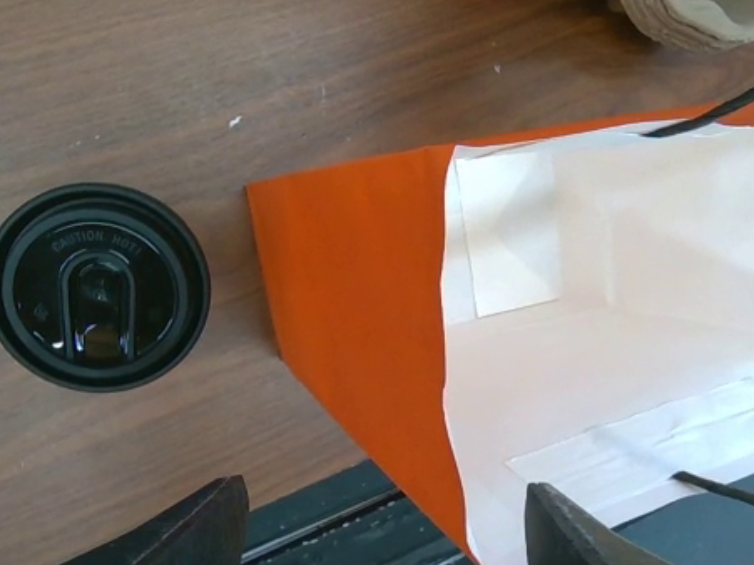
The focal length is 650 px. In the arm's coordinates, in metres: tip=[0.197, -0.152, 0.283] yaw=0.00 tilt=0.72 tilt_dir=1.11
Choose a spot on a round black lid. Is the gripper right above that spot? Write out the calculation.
Round black lid: at (96, 288)
Where the gripper would land: (237, 325)
Offset right in the picture ≈ -0.068 m
Offset up in the picture ≈ 0.032 m
Picture right, in the arm's axes = (cos(yaw), sin(yaw)) = (cos(0.00), sin(0.00)) = (1.000, 0.000)
Picture up, in the arm's axes = (-sin(yaw), cos(yaw)) = (0.000, 1.000)
Move = offset right × picture right + offset up × picture up = -0.068 × (1.000, 0.000) + 0.032 × (0.000, 1.000) = (-0.068, 0.032) m
Goal = tip + move = (0.197, -0.152) + (-0.068, 0.032) = (0.129, -0.120) m
Length of the move = √((-0.068)² + 0.032²) = 0.075 m
Lined up (within 0.02 m)? 0.075 ≥ 0.02, so no
